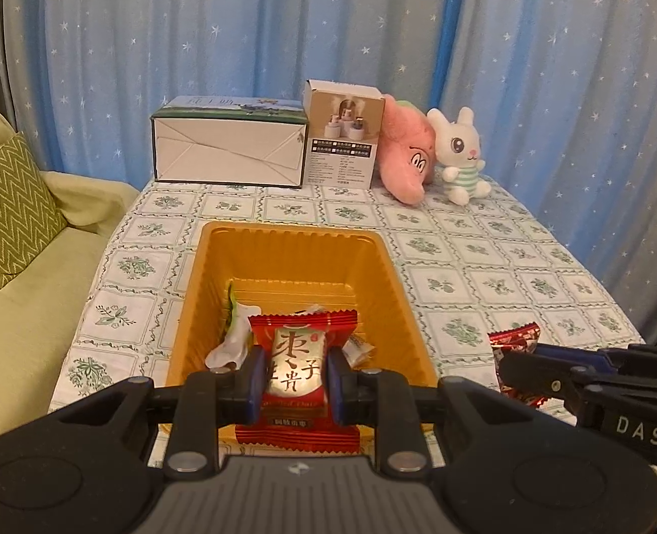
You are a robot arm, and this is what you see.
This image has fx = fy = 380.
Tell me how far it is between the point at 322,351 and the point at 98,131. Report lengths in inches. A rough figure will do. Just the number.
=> 48
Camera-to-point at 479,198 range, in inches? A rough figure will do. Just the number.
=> 29
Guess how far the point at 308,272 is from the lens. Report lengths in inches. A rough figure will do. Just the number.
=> 18
